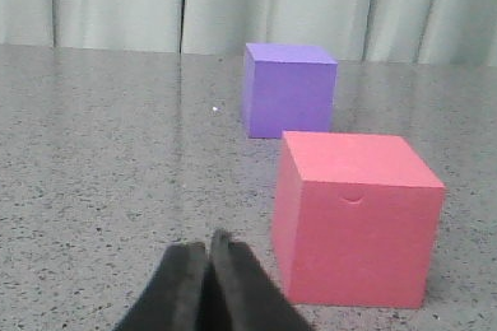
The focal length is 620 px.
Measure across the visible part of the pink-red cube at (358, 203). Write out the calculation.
Actual size ≈ 8.1 cm
Opposite edges: (353, 304), (362, 134)
Size in the image = √((362 - 353)² + (304 - 134)²) = 170 px
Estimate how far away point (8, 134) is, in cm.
44.9
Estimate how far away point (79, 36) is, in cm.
71.5
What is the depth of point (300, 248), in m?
0.266
